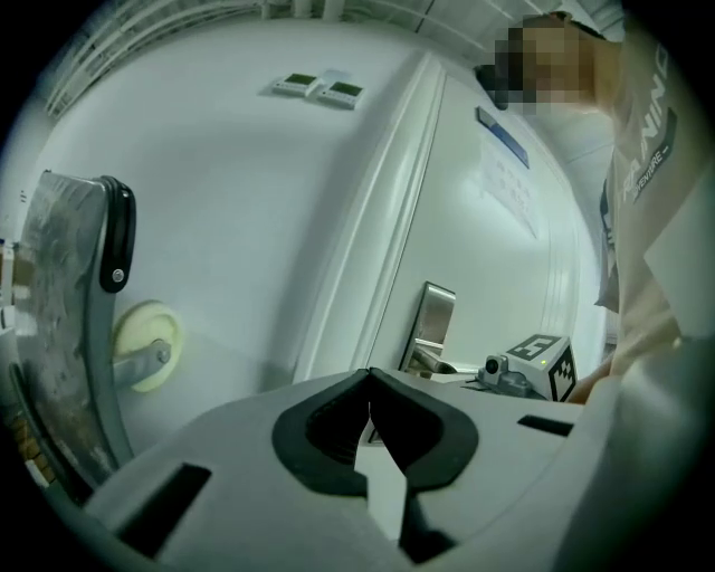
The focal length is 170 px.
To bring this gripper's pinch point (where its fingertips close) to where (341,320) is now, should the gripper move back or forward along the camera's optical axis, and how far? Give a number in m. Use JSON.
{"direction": "forward", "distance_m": 0.123}

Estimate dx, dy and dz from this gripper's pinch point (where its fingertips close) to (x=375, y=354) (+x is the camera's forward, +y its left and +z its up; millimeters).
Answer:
(156, -13, -62)

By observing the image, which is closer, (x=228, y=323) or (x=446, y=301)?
(x=228, y=323)

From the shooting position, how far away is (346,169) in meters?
0.252

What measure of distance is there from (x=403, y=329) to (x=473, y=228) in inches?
10.38

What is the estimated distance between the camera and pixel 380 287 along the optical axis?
0.263m

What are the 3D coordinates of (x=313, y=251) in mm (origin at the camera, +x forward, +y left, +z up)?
(237, 72, 48)

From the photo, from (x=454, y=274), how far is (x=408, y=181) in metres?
0.194

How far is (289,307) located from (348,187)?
0.207 metres

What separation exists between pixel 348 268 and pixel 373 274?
4.3cm

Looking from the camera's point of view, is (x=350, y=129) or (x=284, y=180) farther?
(x=350, y=129)

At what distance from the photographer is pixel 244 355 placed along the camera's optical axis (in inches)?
8.34

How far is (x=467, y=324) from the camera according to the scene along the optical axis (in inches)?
12.26

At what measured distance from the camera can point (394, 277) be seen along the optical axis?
0.277 m

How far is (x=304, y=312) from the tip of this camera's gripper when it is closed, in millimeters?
153

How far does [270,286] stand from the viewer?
0.737 feet

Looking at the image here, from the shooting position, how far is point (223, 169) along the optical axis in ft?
0.674

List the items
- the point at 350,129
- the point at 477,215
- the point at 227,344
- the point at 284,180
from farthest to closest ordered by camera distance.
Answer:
the point at 477,215 → the point at 350,129 → the point at 284,180 → the point at 227,344

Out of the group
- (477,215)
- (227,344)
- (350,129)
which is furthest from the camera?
(477,215)

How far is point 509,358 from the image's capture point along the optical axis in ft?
0.488

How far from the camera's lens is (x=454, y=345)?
11.94 inches

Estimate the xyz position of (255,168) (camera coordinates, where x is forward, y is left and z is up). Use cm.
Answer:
(21.9, 17.8, 19.3)

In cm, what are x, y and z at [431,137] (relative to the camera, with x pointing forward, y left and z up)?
(30.2, -15.8, 34.0)

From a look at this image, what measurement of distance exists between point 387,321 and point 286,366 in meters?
0.172

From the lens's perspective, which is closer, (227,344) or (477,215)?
(227,344)

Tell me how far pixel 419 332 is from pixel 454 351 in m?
0.107

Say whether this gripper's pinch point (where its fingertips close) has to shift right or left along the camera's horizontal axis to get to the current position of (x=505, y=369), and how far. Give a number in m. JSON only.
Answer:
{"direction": "right", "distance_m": 0.153}
